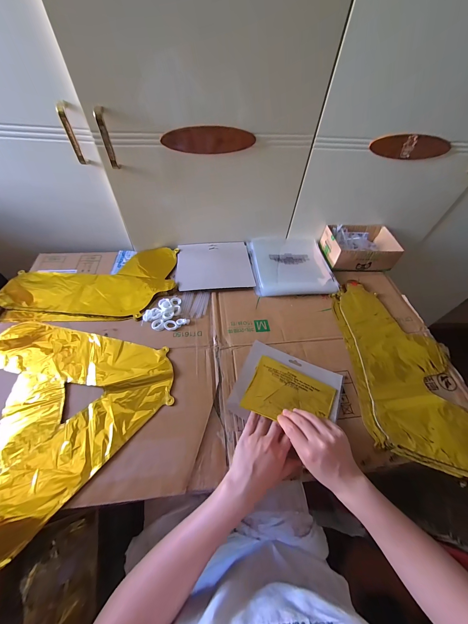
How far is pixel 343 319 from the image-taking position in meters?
0.577

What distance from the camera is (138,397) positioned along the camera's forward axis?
43.3 centimetres

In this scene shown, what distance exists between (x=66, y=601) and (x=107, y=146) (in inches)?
46.72

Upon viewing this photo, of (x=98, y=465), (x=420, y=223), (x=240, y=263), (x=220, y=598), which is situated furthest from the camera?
(x=420, y=223)

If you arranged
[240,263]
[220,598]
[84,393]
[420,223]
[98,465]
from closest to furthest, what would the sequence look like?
1. [220,598]
2. [98,465]
3. [84,393]
4. [240,263]
5. [420,223]

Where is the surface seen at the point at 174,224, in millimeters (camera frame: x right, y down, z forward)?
(-168, -248, 661)

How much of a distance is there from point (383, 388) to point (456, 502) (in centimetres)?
43.0

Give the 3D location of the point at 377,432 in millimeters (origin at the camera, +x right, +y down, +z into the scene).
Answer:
(267, 225, 434)

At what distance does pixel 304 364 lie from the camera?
497 millimetres

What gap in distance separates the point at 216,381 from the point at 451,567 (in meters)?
0.398

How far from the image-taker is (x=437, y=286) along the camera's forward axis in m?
1.118

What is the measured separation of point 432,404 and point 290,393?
0.296 m

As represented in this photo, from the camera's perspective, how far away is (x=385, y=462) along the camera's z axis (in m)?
0.410

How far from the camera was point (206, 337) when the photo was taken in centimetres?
52.5

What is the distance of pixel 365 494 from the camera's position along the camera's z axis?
1.063ft

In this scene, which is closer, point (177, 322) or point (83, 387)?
point (83, 387)

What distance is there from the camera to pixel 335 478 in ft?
1.088

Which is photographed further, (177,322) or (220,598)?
(177,322)

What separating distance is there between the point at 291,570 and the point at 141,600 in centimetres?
24.8

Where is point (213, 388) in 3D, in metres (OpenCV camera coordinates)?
(-0.039, 0.151, 0.459)

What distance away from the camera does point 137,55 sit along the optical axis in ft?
1.748

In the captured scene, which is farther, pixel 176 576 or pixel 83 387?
pixel 83 387

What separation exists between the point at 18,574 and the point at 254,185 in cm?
121.9
